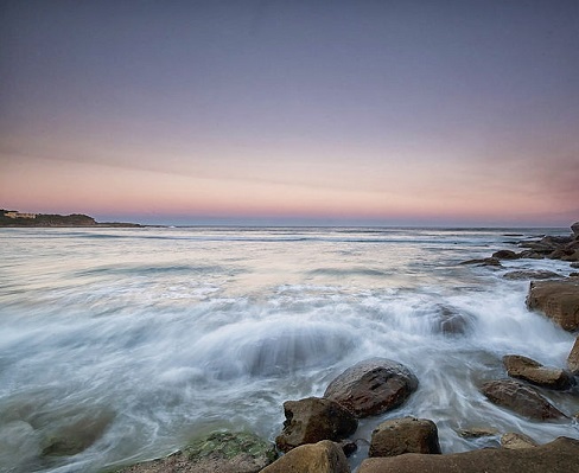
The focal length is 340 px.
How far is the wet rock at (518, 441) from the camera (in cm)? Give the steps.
Edge pixels: (499, 443), (536, 443)
Physical size ≈ 32.0 cm
Apparent size = 536 - 499 = 37 px
Distance = focal length × physical size / apparent size = 340 × 32.0 / 37 = 294.1 cm
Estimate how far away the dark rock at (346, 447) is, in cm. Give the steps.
Edge pixels: (337, 441), (349, 457)
Physical size ≈ 17.9 cm
Apparent size = √((349 - 337)² + (457 - 441)²) = 20 px
Distance = focal length × physical size / apparent size = 340 × 17.9 / 20 = 304.3 cm
